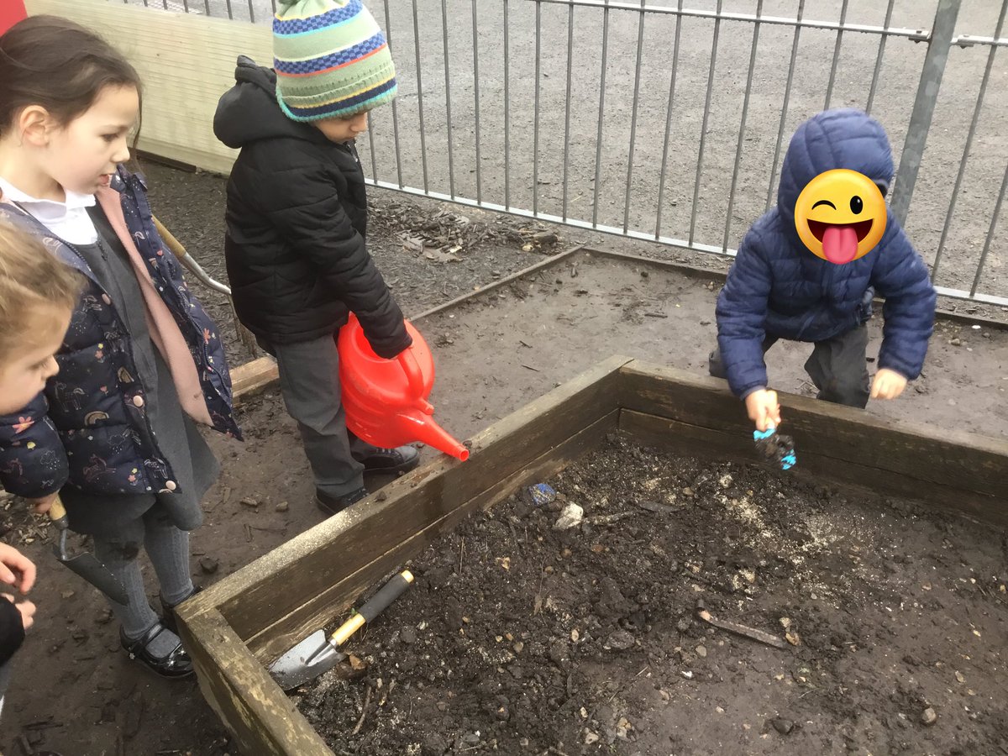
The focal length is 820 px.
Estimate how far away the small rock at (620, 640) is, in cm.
198.0
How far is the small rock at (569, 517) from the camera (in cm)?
231.2
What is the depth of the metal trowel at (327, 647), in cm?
190.7
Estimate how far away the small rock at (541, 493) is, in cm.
236.9
